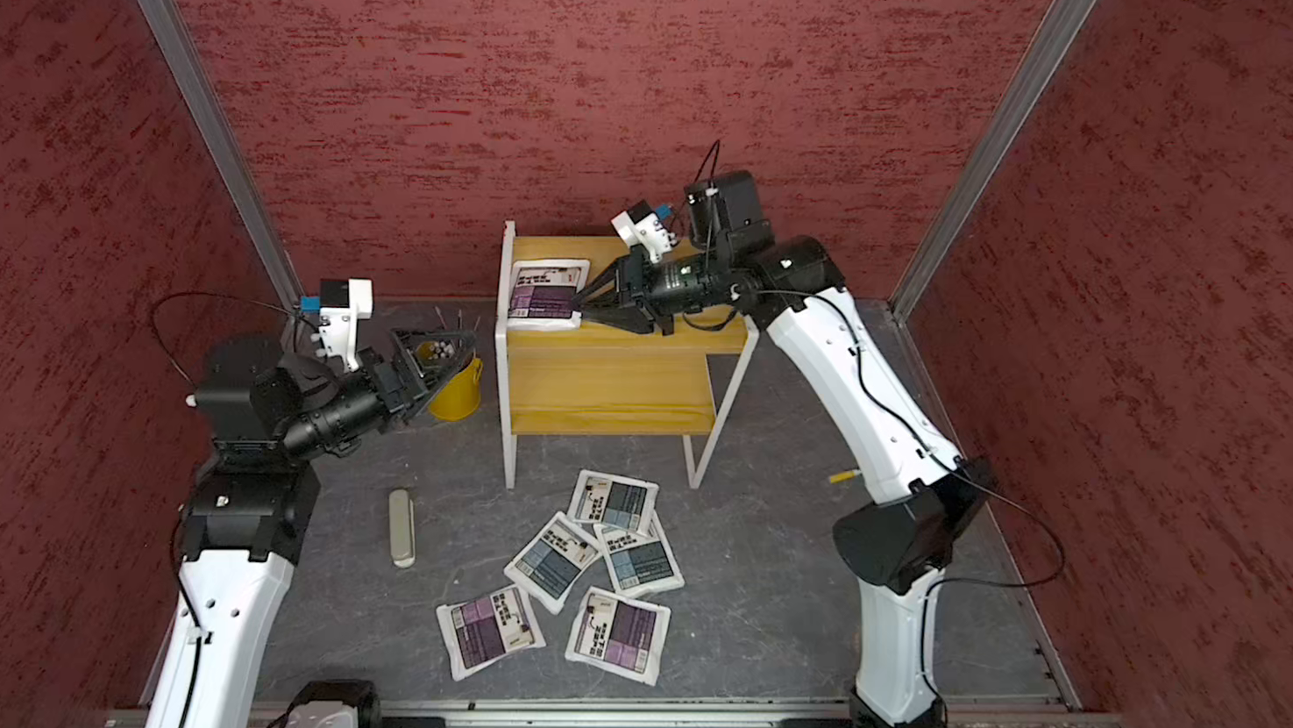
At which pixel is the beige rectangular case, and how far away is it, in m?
(403, 516), 0.912 m
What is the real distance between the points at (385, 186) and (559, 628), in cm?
75.0
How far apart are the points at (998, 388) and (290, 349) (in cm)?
122.4
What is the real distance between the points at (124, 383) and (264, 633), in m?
0.509
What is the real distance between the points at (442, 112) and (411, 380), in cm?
58.6
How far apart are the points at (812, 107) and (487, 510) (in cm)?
78.2
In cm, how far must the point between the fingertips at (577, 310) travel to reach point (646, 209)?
13.9
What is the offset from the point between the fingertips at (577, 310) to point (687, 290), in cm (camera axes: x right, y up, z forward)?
11.2, 1.3, -8.4
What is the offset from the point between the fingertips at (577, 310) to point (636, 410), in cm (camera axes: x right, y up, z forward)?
8.4, -12.7, 14.6
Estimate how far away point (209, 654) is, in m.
0.418
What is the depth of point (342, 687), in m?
0.683
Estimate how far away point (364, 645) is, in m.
0.834
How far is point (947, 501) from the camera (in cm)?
55.1
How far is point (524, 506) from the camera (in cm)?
96.4
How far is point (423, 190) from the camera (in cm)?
106.9
